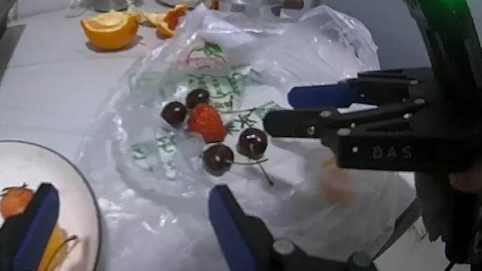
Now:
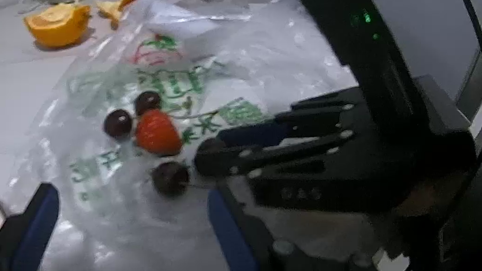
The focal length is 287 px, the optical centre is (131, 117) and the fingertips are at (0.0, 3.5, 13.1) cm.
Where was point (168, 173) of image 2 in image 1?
[218, 152]
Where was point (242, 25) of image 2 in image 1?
[276, 39]
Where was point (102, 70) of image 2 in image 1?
[159, 69]
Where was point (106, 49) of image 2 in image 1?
[165, 51]
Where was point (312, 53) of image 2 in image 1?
[333, 65]
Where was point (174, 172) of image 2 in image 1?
[223, 152]
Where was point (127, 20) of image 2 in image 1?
[184, 28]
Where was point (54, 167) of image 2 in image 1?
[124, 141]
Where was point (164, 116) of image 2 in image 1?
[213, 109]
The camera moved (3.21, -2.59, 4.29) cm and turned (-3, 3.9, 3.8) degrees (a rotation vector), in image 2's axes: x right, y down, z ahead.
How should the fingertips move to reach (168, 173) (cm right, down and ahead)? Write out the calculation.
Match in image 1: (218, 152)
Lens distortion: small
Without the rotation = (218, 152) rotated by (3, -3.9, -3.8) degrees = (198, 131)
Disparity in y = 131 - 173 = -42 px
Pixels from centre = 131 - 117 = 14 px
Depth = (focal length × move down - pixels from centre × move ahead) / disparity = (287 × (-2.59) - 14 × 4.29) / (-42) = (-743.33 - 60.06) / (-42) = -803.39 / (-42) = 19.1 cm
Right of the camera = (x - centre x) × depth / focal length = (168 - 131) × 19.1 / 287 = 2.5 cm
Down from the camera = (y - centre y) × depth / focal length = (173 - 117) × 19.1 / 287 = 3.7 cm
Offset = (right, down, depth) - fingertips = (2.5, 3.7, 19.1) - (0.0, 3.5, 13.1) = (2.5, 0.2, 6.0) cm
Between the fingers? no
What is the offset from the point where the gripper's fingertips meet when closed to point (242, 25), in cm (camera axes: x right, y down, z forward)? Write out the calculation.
Match in image 1: (276, 39)
Lens distortion: too large to triangulate
Depth ≈ 25.9 cm
Right of the camera ≈ 11.0 cm
Down from the camera ≈ -9.1 cm
Offset = (right, down, depth) - fingertips = (11.0, -9.1, 25.9) - (0.0, 3.5, 13.1) = (11.0, -12.6, 12.8) cm
Between the fingers? no
